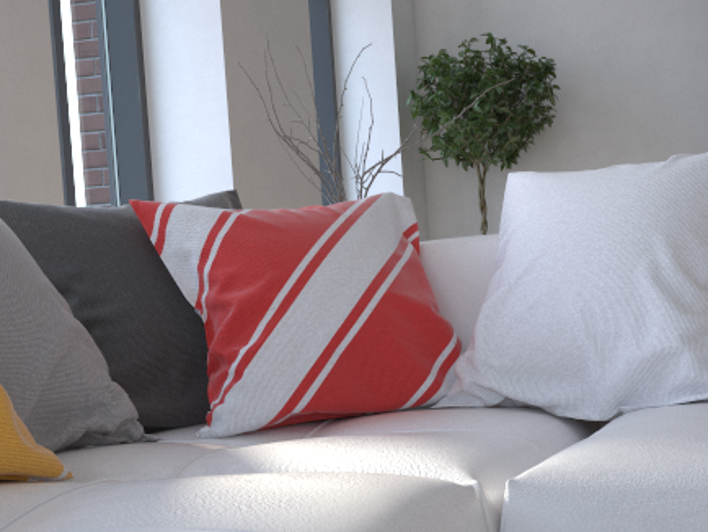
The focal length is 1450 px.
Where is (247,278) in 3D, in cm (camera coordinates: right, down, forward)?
(-17, 2, 231)

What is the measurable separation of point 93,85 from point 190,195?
1.80ft

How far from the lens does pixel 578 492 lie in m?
1.58

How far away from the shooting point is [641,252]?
2183 millimetres

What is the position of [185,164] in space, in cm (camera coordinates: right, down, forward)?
(-66, -39, 571)

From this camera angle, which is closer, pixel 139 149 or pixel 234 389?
pixel 234 389

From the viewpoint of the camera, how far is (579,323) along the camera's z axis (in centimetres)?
219

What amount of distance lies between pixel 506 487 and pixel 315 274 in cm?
78

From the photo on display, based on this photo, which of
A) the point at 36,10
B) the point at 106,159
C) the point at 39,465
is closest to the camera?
the point at 39,465

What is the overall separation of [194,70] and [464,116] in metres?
2.53

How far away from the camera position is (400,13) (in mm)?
8015

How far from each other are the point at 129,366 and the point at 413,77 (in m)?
6.02

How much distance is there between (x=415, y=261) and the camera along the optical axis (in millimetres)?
2486

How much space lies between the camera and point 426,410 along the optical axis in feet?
7.52

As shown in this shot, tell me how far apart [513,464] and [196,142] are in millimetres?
4034

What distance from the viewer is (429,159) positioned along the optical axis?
8248 millimetres

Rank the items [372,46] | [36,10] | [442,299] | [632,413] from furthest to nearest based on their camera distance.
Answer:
1. [372,46]
2. [36,10]
3. [442,299]
4. [632,413]

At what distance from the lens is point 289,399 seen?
222cm

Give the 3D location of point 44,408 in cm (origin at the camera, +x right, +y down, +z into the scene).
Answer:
(-42, 19, 196)

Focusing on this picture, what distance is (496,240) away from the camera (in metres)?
2.58

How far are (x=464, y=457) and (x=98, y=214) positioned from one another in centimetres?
100

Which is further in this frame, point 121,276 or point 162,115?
point 162,115
